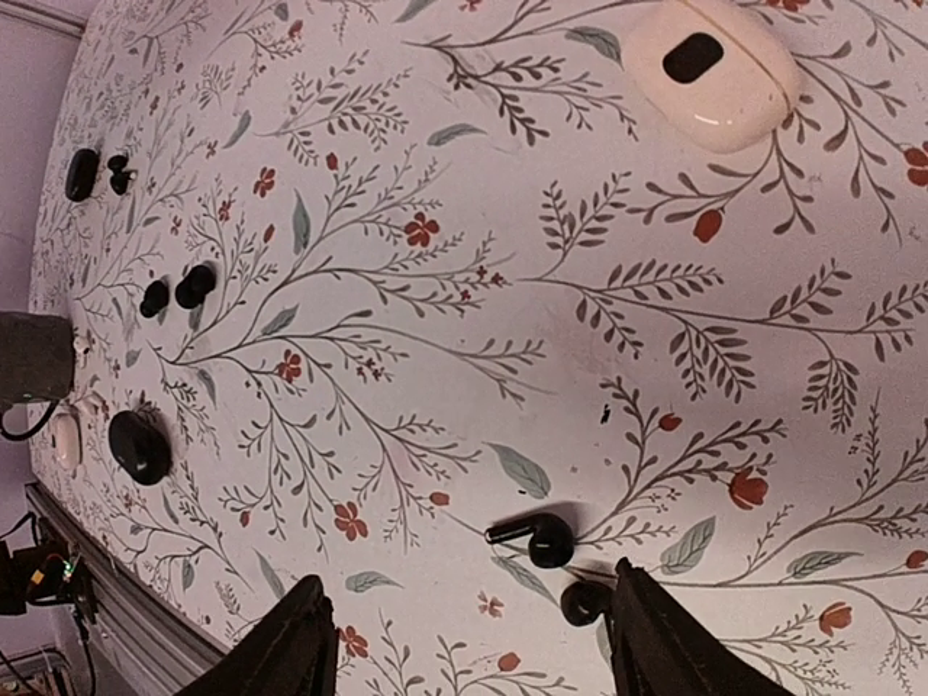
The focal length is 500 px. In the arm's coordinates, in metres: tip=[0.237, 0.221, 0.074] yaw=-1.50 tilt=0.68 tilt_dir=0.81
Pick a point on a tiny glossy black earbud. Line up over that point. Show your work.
Tiny glossy black earbud: at (585, 601)
Spot straight below the gripper: (570, 511)
Gap right in the image ~ 0.008 m
Gap up in the image ~ -0.028 m
Image right, in the arm's axes = (cos(yaw), sin(yaw)) = (cos(-1.50), sin(-1.50)) = (0.071, -0.997)
Image up, in the arm's axes = (-sin(yaw), cos(yaw)) = (0.997, 0.071)
Move = gap right * image right + gap up * image up = 0.008 * (0.071, -0.997) + (-0.028) * (0.997, 0.071) = (-0.027, -0.010) m
Goal = tip + move = (0.237, 0.221) + (-0.027, -0.010) = (0.210, 0.211) m
Length of the move = sqrt((-0.027)**2 + (-0.010)**2) = 0.029 m
Already lined up (within 0.02 m)? 0.029 >= 0.02, so no
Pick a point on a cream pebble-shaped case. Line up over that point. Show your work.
Cream pebble-shaped case: at (703, 58)
Spot straight below the gripper: (570, 511)
Gap right in the image ~ 0.053 m
Gap up in the image ~ 0.131 m
Image right, in the arm's axes = (cos(yaw), sin(yaw)) = (cos(-1.50), sin(-1.50)) = (0.071, -0.997)
Image up, in the arm's axes = (-sin(yaw), cos(yaw)) = (0.997, 0.071)
Move = gap right * image right + gap up * image up = 0.053 * (0.071, -0.997) + 0.131 * (0.997, 0.071) = (0.134, -0.044) m
Goal = tip + move = (0.237, 0.221) + (0.134, -0.044) = (0.371, 0.177) m
Length of the move = sqrt(0.134**2 + (-0.044)**2) = 0.141 m
Already lined up (within 0.02 m)? 0.141 >= 0.02, so no
